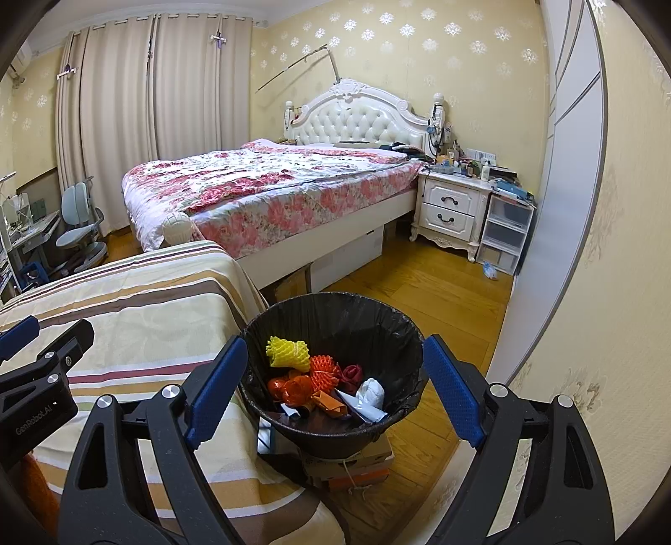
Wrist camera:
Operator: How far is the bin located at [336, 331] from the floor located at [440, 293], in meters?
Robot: Around 1.11 m
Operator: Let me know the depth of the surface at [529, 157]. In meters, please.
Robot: Around 1.42 m
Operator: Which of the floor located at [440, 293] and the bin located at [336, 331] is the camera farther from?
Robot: The floor
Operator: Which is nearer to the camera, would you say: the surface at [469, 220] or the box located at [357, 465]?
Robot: The box located at [357, 465]
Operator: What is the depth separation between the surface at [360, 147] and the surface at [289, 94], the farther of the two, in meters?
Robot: Around 0.69 m
